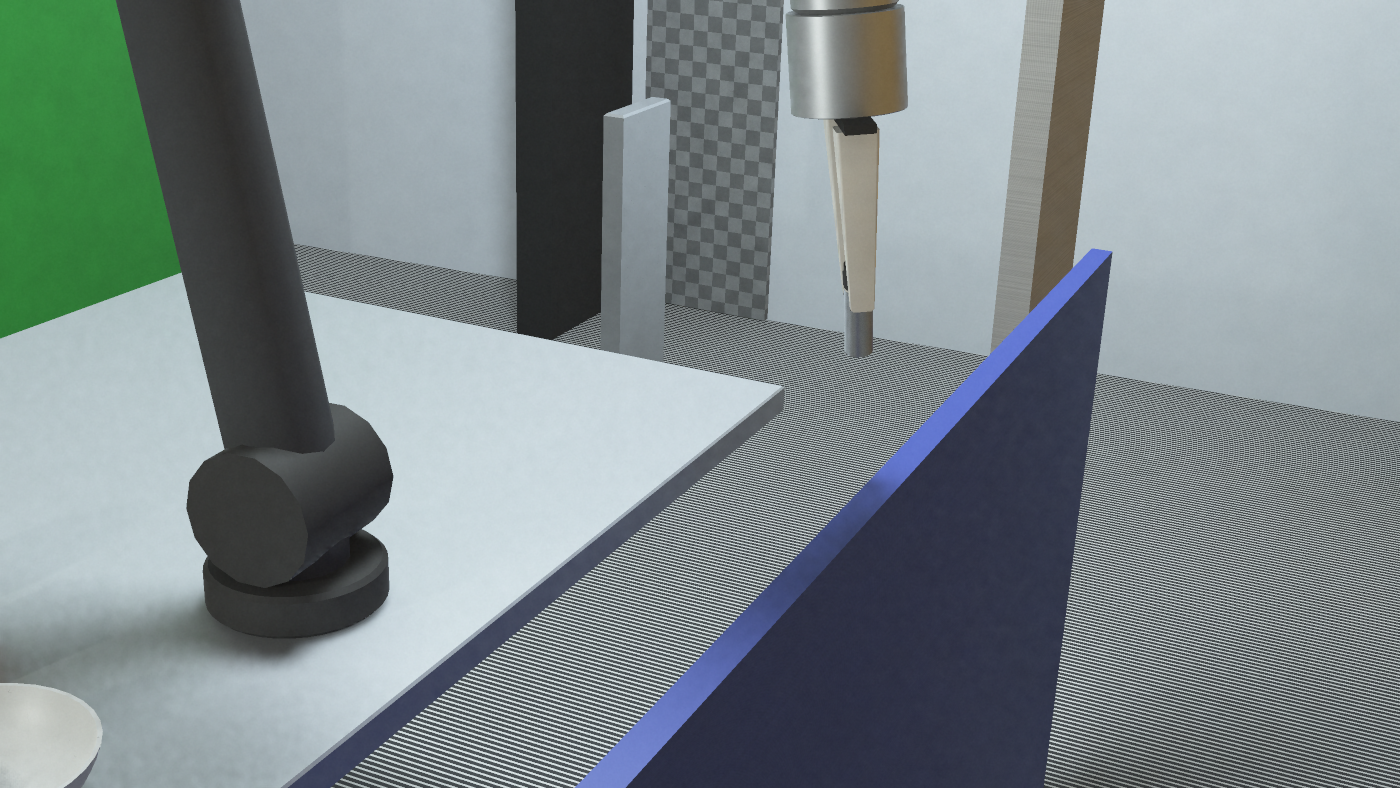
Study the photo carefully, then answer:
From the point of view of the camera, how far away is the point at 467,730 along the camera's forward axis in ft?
7.99

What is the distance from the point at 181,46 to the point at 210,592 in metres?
0.41

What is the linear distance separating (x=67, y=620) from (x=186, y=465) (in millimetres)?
292

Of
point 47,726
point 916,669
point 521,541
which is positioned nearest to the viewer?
point 47,726

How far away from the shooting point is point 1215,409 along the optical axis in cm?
375.1

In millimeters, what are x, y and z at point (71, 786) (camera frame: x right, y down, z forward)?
(-373, 233, 992)

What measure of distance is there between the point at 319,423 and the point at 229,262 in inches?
5.48

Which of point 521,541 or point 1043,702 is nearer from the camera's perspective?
point 521,541

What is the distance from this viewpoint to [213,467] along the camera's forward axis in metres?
1.22

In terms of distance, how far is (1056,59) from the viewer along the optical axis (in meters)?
1.75

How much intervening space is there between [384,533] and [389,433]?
0.725ft

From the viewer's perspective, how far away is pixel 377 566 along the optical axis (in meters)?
1.29

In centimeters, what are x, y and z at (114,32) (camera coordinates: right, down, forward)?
(-102.5, -63.3, 292.5)

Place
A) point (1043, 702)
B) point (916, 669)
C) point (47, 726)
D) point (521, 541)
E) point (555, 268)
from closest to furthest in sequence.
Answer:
point (47, 726), point (916, 669), point (521, 541), point (1043, 702), point (555, 268)

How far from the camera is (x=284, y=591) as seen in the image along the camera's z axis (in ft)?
4.09

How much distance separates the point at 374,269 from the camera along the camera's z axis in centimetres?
451.1

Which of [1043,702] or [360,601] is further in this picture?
[1043,702]

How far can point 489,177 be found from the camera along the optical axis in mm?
4399

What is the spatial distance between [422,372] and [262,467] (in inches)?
22.89

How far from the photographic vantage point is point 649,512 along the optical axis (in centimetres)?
152.1

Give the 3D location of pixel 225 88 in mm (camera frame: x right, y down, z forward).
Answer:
(-330, -212, 1160)

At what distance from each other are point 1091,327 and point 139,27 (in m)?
0.88

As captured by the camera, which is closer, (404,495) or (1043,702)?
(404,495)
